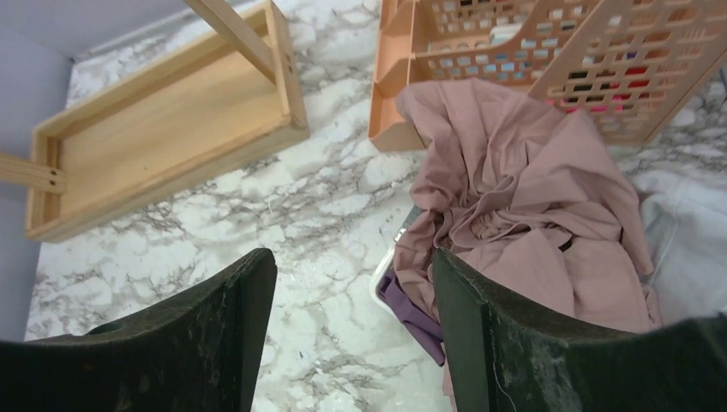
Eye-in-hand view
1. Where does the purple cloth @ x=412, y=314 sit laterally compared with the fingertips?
right: 4.9 cm
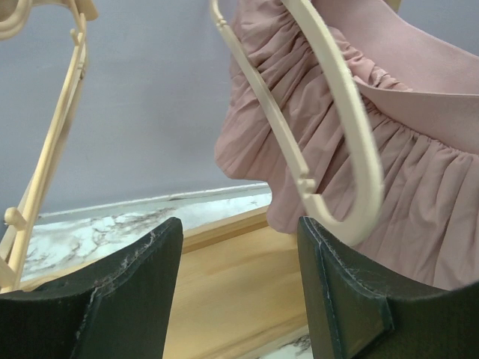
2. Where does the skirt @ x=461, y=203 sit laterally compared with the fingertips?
right: 15.4 cm
